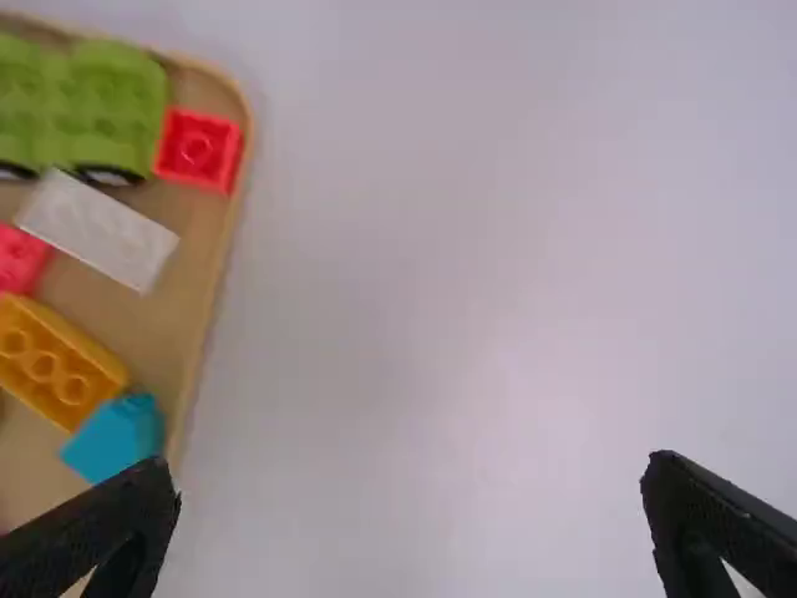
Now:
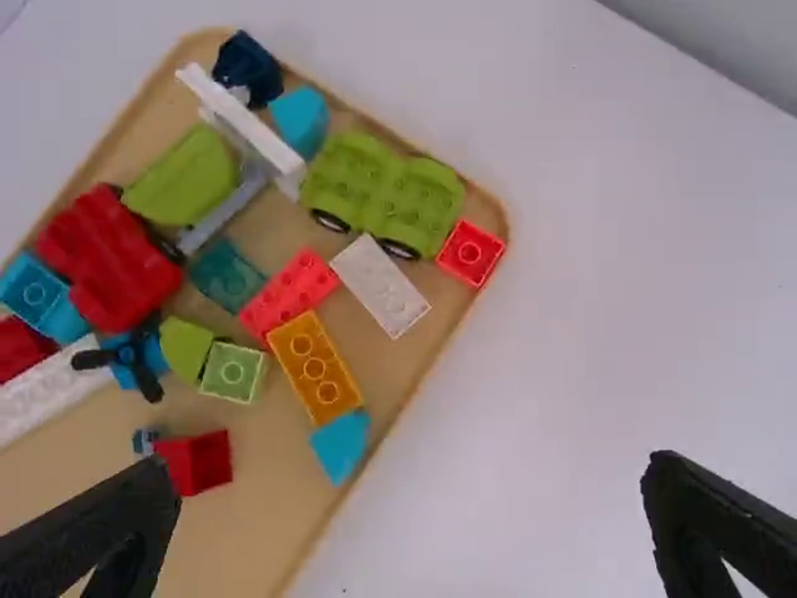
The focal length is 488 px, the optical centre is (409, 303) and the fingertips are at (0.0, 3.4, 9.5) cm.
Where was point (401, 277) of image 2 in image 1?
[125, 211]
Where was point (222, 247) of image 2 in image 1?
out of view
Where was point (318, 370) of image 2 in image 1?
[48, 366]
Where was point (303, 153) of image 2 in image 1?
out of view
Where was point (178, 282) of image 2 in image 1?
out of view
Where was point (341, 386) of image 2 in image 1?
[88, 375]
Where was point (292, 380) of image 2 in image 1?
[14, 391]
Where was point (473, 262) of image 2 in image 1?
[206, 159]
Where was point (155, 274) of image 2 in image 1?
out of view
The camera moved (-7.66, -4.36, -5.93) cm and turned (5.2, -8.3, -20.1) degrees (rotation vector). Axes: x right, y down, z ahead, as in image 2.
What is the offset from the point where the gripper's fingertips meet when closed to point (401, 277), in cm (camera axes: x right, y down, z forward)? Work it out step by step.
In image 1: (125, 211)
Lens distortion: small
Without the rotation = (125, 211) rotated by (-5.2, 8.3, 20.1) degrees = (252, 187)
Parallax in x = 252 - 401 = -149 px
Pixels from centre = 252 - 409 = -157 px
Depth = (focal length * move right - pixels from centre * move ahead) / parallax = (488 * (-7.66) - (-157) * (-5.93)) / (-149) = (-3738.08 - 931.01) / (-149) = -4669.09 / (-149) = 31.3 cm
Right of the camera = (x - centre x) * depth / focal length = (401 - 409) * 31.3 / 488 = -0.5 cm
Down from the camera = (y - centre y) * depth / focal length = (277 - 303) * 31.3 / 488 = -1.7 cm
From the fingertips = (right, down, depth) - fingertips = (-0.5, -1.7, 31.3) - (0.0, 3.4, 9.5) = (-0.5, -5.1, 21.8) cm
Would the fingertips close on that exact spot? no
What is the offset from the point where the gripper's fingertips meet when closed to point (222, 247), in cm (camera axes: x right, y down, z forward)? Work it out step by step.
In image 1: out of view, so can't triangulate
Depth by eye: about 30.6 cm
Right of the camera = (x - centre x) * depth / focal length = (222 - 409) * 30.6 / 488 = -11.7 cm
Down from the camera = (y - centre y) * depth / focal length = (247 - 303) * 30.6 / 488 = -3.5 cm
From the fingertips = (right, down, depth) - fingertips = (-11.7, -3.5, 30.6) - (0.0, 3.4, 9.5) = (-11.7, -6.9, 21.1) cm
Would the fingertips close on that exact spot? no
